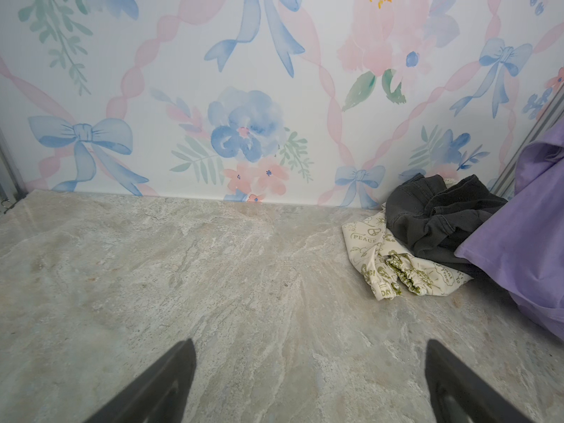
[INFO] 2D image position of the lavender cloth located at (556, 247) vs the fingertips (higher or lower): Higher.
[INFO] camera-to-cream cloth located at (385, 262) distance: 17.7 inches.
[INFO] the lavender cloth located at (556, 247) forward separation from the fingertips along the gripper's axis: 8.4 inches.
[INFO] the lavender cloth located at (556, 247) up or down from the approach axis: Down.
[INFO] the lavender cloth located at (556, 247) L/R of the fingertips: Right.
